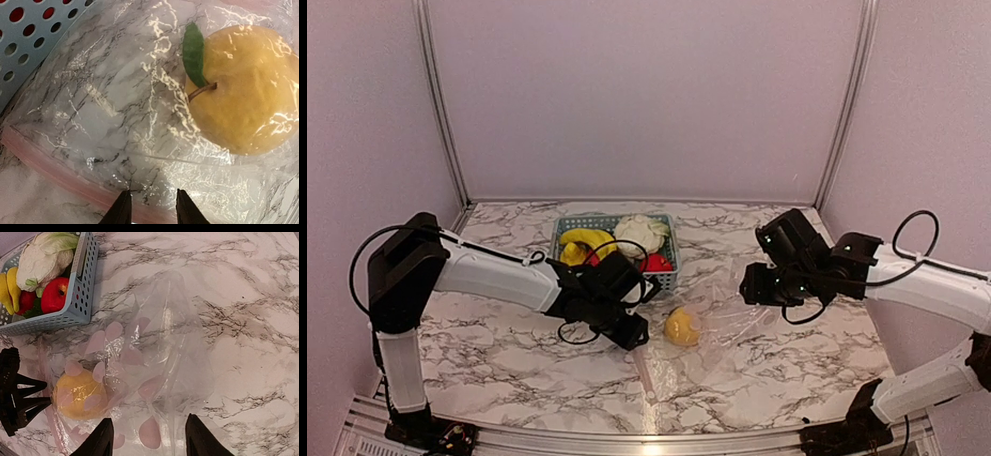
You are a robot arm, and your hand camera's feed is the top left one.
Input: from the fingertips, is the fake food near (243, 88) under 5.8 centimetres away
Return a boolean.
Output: False
